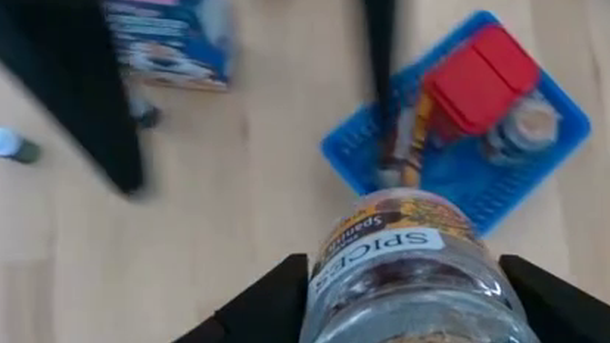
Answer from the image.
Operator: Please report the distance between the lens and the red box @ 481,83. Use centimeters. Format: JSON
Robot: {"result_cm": 28.5}
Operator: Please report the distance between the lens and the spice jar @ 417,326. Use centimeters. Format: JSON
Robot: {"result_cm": 6.7}
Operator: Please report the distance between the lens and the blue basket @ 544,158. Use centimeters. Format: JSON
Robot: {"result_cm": 30.9}
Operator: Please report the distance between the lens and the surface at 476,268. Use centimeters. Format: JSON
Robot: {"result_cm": 7.8}
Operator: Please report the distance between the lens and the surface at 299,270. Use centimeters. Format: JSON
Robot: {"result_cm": 9.6}
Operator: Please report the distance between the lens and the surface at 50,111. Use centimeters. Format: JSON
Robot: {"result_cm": 12.6}
